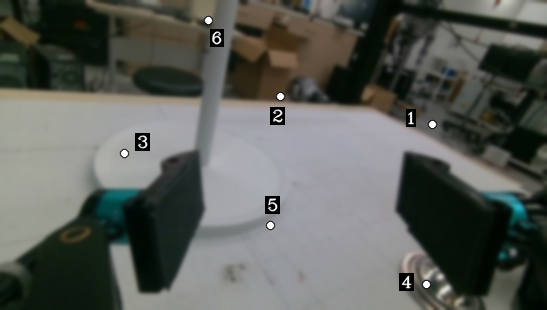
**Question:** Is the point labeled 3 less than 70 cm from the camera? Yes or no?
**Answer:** Yes.

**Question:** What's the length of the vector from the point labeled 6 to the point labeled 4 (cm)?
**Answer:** 173.4

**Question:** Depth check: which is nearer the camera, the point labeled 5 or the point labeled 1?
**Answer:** point labeled 5

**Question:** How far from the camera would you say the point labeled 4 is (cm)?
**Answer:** 25.2

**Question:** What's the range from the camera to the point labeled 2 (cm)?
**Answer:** 255.7

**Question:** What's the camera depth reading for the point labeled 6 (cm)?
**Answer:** 163.5

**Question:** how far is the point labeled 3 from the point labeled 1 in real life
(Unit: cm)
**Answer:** 403.8

